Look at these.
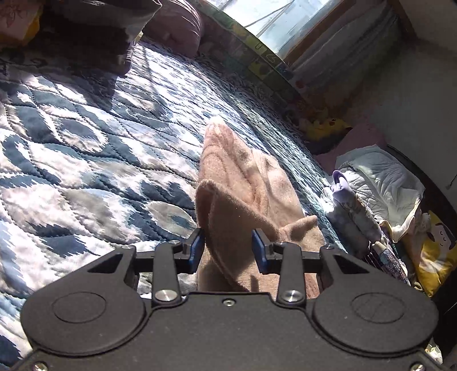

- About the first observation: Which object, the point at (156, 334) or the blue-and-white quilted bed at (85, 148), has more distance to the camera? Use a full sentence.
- When the point at (156, 334) and the blue-and-white quilted bed at (85, 148) are compared by camera distance, the farther is the blue-and-white quilted bed at (85, 148).
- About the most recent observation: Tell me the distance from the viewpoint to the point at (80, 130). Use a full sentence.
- Along the camera's viewing axis, the point at (80, 130) is 17.1 cm out.
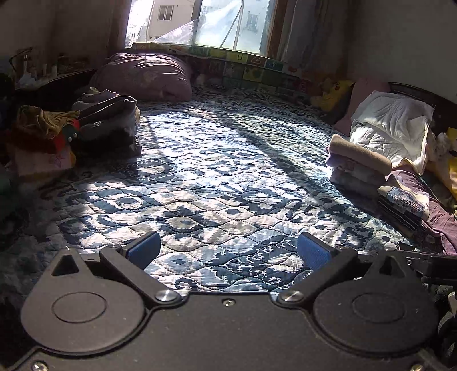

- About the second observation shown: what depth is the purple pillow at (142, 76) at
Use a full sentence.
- Measured from the camera, the purple pillow at (142, 76) is 112.2 cm away.
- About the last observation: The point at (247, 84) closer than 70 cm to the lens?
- no
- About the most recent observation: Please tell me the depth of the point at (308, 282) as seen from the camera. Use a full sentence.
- The z-distance from the camera to the point at (308, 282) is 6.7 cm.
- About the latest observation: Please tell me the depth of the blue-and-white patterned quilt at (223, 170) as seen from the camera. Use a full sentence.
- Seen from the camera, the blue-and-white patterned quilt at (223, 170) lies at a depth of 59.0 cm.
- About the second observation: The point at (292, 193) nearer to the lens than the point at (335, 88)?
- yes
